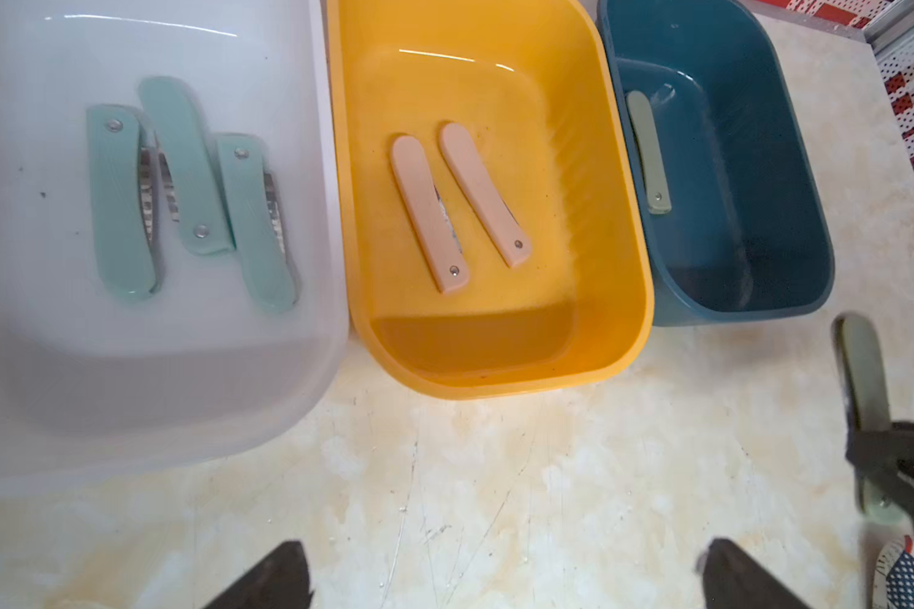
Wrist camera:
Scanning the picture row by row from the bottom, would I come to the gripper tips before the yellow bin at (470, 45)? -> Yes.
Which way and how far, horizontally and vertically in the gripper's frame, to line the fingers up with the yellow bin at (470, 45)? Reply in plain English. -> To line the gripper up with the yellow bin at (470, 45) in its own frame, it should move 21 mm left and 124 mm up.
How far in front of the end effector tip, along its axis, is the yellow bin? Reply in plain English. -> Measured along the approach axis, the fingertips are short of the yellow bin by 282 mm.
